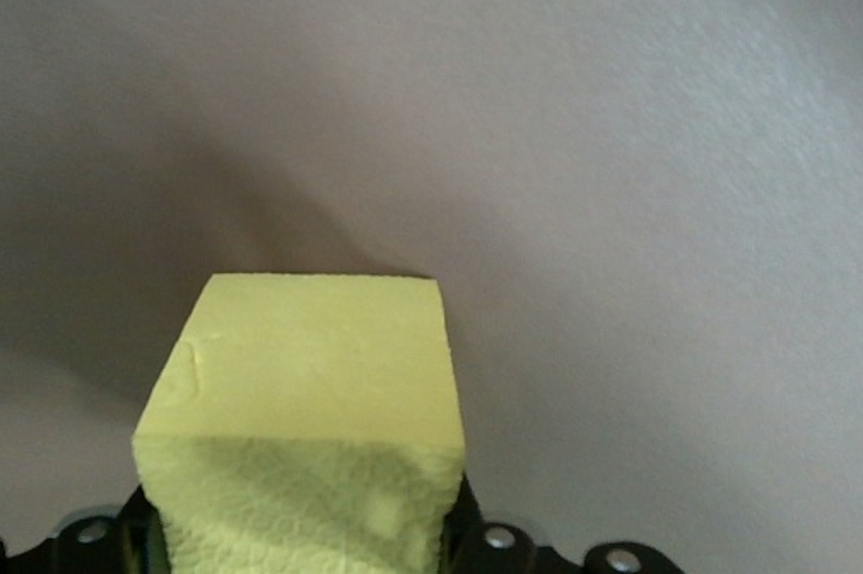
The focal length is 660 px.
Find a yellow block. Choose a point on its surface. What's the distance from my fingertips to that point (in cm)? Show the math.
Where the fingertips would meet: pixel (312, 496), depth ≈ 16.4 cm
Yellow block: pixel (298, 443), depth ≈ 11.6 cm
Ahead = object depth − fingertip depth = 11.6 − 16.4 = -4.8 cm
Right of the fingertips ≈ 0.1 cm
Down from the fingertips ≈ -2.8 cm
Distance = √(ahead² + right² + down²) = √((-4.8)² + 0.1² + (-2.8)²) = 5.6 cm
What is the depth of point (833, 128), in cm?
14.4
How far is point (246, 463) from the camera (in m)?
0.12
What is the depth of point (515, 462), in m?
0.18
